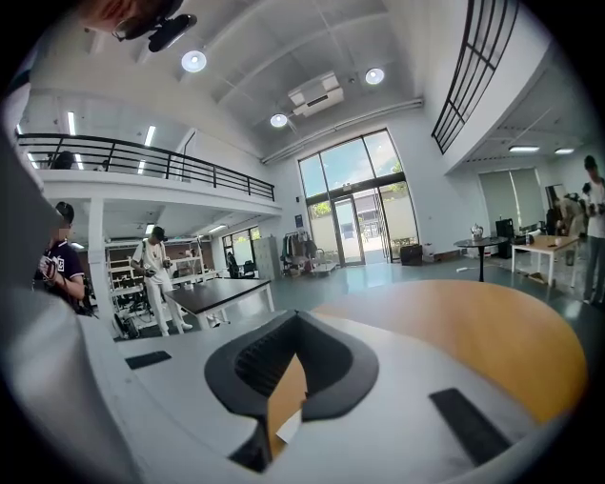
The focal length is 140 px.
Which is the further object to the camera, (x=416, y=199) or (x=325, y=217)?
(x=325, y=217)

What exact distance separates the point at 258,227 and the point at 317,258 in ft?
9.13

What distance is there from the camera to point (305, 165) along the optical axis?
15.671ft

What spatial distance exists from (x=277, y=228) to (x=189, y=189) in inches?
126.47

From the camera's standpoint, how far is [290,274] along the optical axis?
4578 mm

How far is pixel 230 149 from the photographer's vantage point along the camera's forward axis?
3.69m

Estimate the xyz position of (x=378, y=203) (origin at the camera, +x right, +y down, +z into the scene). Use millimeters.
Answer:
(2211, -1117, 3821)

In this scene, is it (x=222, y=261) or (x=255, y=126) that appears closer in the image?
(x=255, y=126)

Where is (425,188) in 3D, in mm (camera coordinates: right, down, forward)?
(3251, -1417, 3003)

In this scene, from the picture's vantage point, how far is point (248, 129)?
4.03m

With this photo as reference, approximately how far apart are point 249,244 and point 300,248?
280.9 cm

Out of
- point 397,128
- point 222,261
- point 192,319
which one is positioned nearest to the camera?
point 192,319

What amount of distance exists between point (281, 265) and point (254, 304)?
2.62 m

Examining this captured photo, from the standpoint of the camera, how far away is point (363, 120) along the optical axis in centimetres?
327.0

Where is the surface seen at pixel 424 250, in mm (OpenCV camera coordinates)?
(3063, 204, 2993)

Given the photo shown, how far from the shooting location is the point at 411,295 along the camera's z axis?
526mm

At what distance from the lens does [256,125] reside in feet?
13.12

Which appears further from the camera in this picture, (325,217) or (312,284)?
(325,217)

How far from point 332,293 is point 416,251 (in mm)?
2504

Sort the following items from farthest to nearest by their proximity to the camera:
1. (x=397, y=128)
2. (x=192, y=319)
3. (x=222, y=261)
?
(x=222, y=261), (x=397, y=128), (x=192, y=319)

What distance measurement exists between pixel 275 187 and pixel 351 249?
136.66 inches

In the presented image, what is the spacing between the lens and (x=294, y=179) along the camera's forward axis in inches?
188.88

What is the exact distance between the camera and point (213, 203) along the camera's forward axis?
292.7 cm
